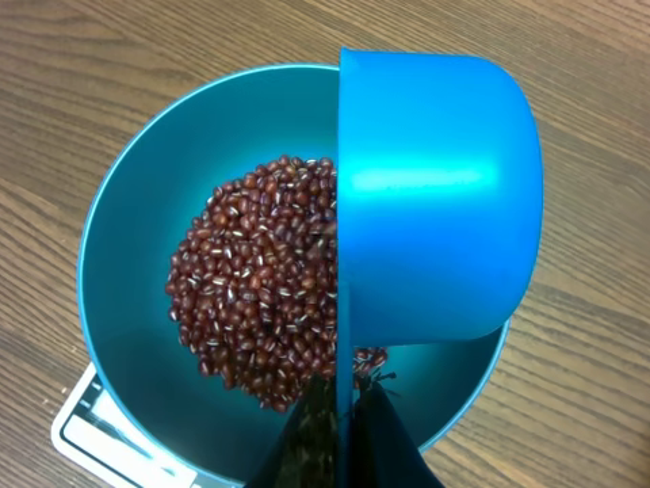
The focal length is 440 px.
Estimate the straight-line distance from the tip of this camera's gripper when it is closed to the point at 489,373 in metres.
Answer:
0.09

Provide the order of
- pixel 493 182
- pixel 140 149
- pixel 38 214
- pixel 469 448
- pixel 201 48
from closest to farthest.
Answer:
1. pixel 493 182
2. pixel 140 149
3. pixel 469 448
4. pixel 38 214
5. pixel 201 48

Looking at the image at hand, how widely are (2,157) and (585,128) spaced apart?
0.39 meters

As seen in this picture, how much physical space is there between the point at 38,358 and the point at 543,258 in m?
0.31

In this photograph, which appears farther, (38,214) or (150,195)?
(38,214)

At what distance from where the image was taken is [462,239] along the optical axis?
0.304 feet

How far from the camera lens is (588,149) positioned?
29.2 cm

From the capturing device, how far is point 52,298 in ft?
0.88

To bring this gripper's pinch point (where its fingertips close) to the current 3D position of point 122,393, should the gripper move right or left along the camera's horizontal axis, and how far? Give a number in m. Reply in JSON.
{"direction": "left", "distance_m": 0.078}

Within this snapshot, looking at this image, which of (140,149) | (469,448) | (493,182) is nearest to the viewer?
(493,182)

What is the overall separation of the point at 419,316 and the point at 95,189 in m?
0.25

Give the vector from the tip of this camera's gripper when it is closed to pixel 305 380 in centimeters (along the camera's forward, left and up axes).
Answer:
(11.5, 1.6, -3.0)

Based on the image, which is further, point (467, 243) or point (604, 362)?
point (604, 362)

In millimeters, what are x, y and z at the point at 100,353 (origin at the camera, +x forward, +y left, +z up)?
(164, 81, -39)

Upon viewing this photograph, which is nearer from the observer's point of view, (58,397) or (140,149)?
(140,149)

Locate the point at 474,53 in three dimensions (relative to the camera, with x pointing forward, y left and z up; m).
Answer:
(0.307, -0.108, 0.137)

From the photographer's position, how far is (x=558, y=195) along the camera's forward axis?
284 millimetres

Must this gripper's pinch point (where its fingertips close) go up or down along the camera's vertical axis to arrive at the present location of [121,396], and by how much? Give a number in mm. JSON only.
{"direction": "down", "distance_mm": 19}

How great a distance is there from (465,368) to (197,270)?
0.13 metres

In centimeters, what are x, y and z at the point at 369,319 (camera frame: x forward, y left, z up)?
(10.2, -1.0, -1.8)

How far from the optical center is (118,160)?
177 millimetres

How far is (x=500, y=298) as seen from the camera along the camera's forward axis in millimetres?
99

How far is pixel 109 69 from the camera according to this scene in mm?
301

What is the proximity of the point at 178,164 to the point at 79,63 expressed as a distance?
161 millimetres

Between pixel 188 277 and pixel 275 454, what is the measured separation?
6.33 inches

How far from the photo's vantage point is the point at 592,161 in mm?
290

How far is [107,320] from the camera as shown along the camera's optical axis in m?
0.17
